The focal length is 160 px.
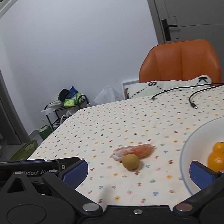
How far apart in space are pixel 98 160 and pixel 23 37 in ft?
8.02

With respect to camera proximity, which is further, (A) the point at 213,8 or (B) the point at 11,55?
(B) the point at 11,55

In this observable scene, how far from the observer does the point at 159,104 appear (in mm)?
447

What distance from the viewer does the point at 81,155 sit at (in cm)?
33.1

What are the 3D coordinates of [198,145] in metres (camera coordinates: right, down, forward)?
(0.124, 0.047, 0.201)

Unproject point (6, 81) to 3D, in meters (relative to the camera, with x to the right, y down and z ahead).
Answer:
(-1.822, -0.547, 2.246)

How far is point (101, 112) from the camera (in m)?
0.53

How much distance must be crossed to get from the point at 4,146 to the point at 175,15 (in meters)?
3.74

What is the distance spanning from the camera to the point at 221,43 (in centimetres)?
125.9

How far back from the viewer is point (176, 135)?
0.29m

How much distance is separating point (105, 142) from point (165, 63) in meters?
0.69

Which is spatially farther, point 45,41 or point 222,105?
point 45,41

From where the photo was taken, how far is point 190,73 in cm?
77.7

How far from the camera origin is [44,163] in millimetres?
158

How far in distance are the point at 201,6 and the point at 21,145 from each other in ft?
11.01

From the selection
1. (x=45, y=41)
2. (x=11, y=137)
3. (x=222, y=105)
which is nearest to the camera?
(x=222, y=105)

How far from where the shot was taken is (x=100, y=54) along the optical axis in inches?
69.08
